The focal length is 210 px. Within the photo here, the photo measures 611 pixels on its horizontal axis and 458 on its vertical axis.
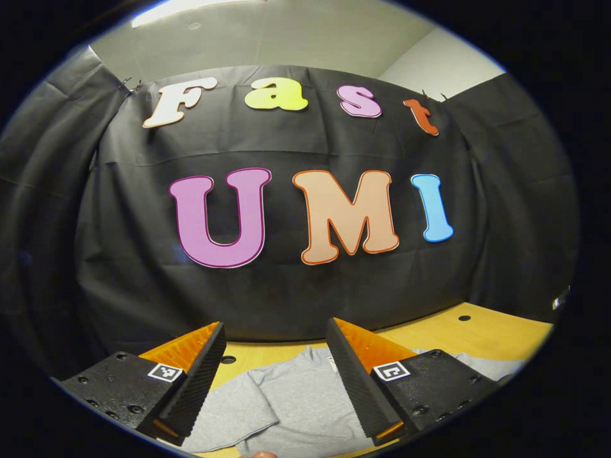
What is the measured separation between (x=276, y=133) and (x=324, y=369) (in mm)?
784

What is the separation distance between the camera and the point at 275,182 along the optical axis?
571mm

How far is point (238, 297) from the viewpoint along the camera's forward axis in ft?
1.773

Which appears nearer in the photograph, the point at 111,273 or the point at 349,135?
the point at 111,273

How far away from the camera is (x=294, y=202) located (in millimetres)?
578

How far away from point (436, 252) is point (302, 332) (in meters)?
0.549

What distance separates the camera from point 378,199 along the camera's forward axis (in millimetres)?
621

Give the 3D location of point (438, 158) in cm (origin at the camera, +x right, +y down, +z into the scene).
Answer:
(57.4, -33.1, 68.1)

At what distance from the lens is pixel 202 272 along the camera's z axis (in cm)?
52.3

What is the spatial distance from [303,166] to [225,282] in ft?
1.506

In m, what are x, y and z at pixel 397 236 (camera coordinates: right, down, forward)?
(0.300, 0.028, 0.615)

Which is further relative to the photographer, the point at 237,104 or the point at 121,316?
the point at 237,104

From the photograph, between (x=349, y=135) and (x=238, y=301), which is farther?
(x=349, y=135)

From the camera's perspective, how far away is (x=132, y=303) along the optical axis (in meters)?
0.433

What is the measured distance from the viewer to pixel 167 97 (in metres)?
0.535

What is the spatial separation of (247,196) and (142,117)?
632 mm

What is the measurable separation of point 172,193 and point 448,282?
100.2 centimetres

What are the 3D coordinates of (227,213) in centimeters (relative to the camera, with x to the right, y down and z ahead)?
(-22.0, -5.1, 54.7)

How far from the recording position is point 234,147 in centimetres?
56.2

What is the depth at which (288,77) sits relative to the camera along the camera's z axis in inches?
25.61

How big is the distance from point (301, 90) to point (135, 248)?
35.30 inches
